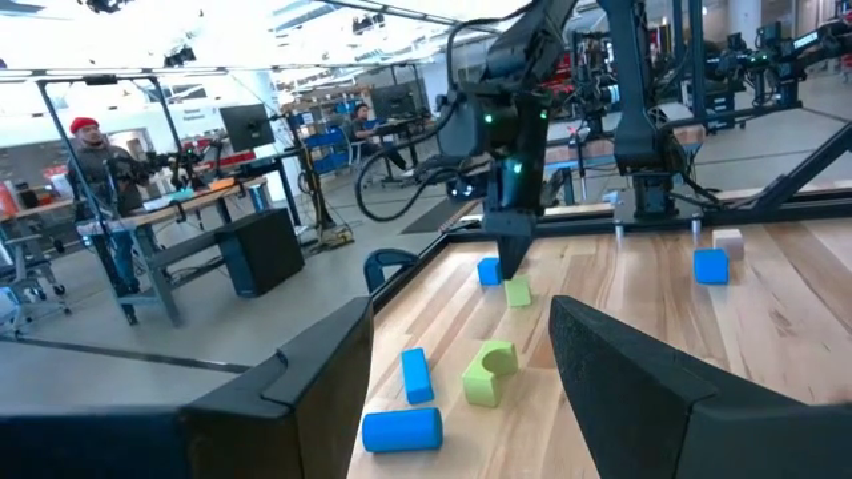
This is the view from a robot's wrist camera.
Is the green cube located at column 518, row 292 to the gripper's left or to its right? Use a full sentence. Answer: To line up with the green cube located at column 518, row 292, the gripper must shift right.
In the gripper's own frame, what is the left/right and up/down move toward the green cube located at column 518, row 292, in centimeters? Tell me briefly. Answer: You'd move 10.2 cm to the right and 18.8 cm down.
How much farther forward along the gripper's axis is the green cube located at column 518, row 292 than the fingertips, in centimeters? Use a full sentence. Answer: Ignoring sideways offset, the green cube located at column 518, row 292 is ahead of the fingertips along the gripper's axis by 39.5 cm.
